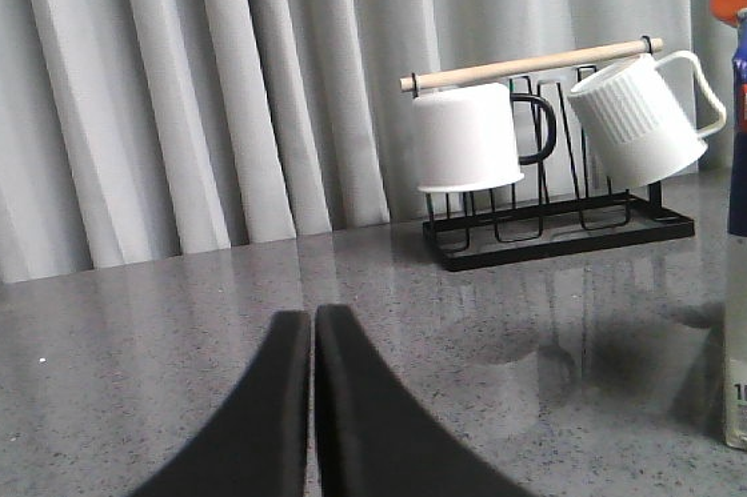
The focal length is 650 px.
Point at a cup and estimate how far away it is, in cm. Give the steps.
Pixel: (638, 128)
Opposite edges: (621, 61), (681, 168)
Apparent size = sqrt((681 - 621)^2 + (168 - 61)^2) = 123 px
Actual size: about 10.6 cm
Depth = focal length * actual size / apparent size = 650 * 10.6 / 123 = 56.0 cm
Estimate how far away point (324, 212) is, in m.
0.787
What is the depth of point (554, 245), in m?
0.598
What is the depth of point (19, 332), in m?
0.604
